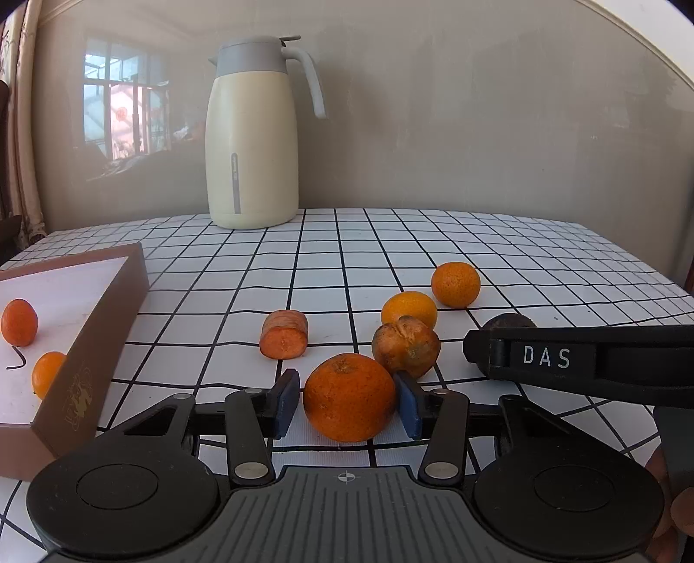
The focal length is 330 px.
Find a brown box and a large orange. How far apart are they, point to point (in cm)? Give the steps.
Brown box: pixel (83, 383), depth ≈ 12.3 cm
Large orange: pixel (454, 280), depth ≈ 23.7 cm
Difference across the image ≈ 22.7 cm
Depth difference = 23.7 − 12.3 = 11.4 cm
Distance = √(difference across the image² + depth difference²) = √(22.7² + 11.4²) = 25.4 cm
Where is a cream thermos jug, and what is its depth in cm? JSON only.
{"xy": [251, 155], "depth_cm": 36.8}
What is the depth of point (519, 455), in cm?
6.0
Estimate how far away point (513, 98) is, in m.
0.454
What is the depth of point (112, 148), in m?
0.450
